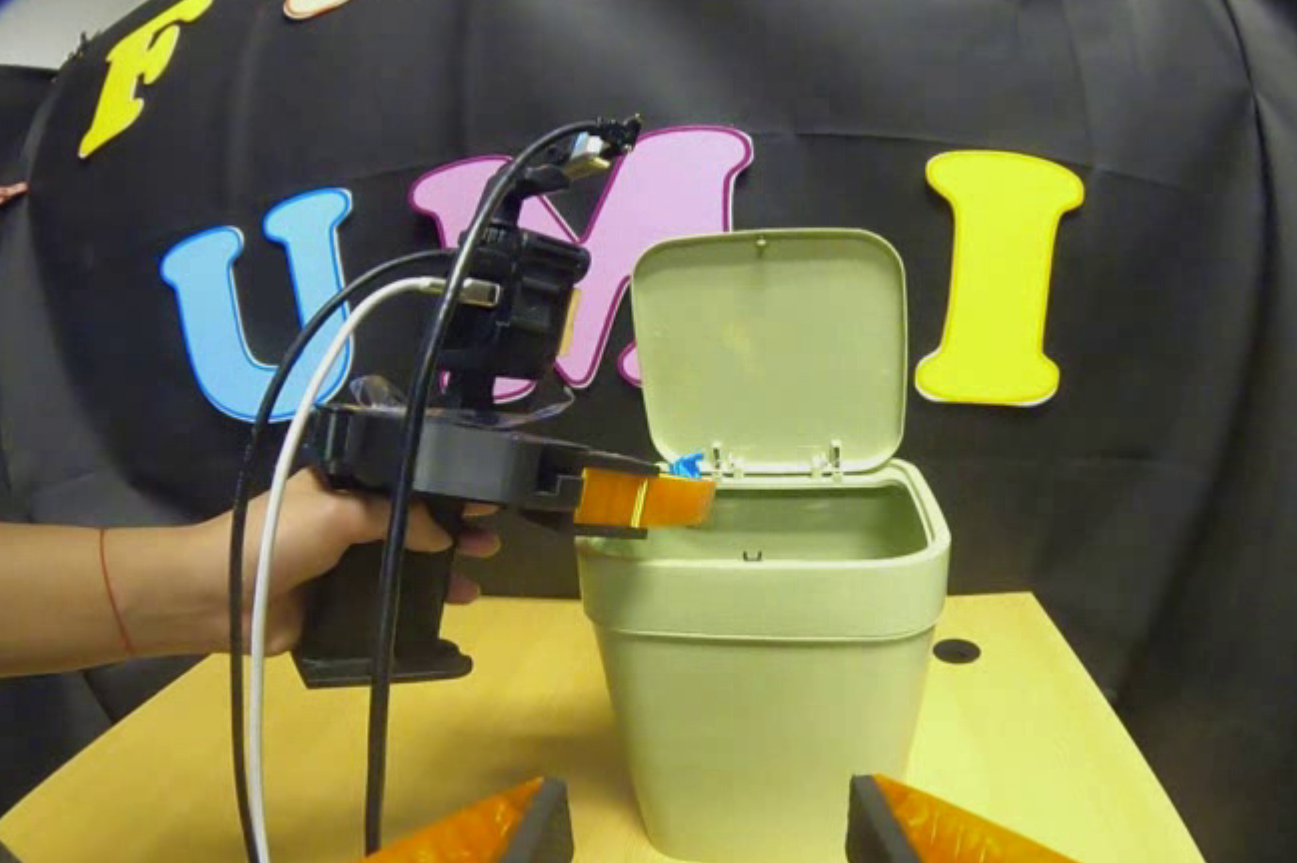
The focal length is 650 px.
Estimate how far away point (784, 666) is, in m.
0.310
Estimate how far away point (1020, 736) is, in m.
0.494
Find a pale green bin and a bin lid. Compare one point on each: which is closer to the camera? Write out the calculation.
Pale green bin: at (768, 610), depth ≈ 29.7 cm
Bin lid: at (768, 310), depth ≈ 42.0 cm
Comparison: 29.7 < 42.0
Answer: pale green bin
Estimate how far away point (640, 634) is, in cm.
32.3
